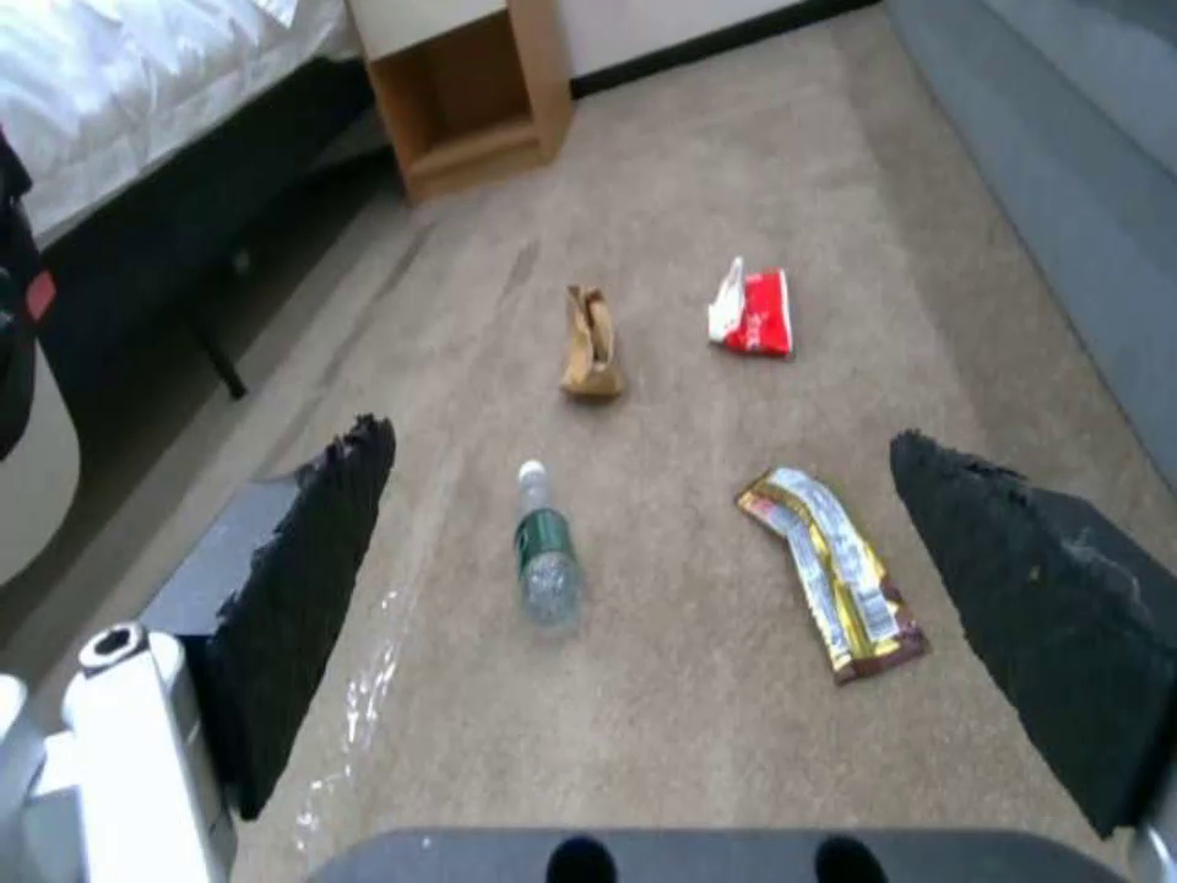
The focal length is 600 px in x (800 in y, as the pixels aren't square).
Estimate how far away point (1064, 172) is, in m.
0.611
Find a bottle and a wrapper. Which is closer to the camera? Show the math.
Bottle: at (547, 557), depth ≈ 56.1 cm
Wrapper: at (834, 569), depth ≈ 50.9 cm
Depths: 50.9 < 56.1
Closer to the camera: wrapper
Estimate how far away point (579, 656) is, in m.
0.560
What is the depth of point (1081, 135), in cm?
56.5
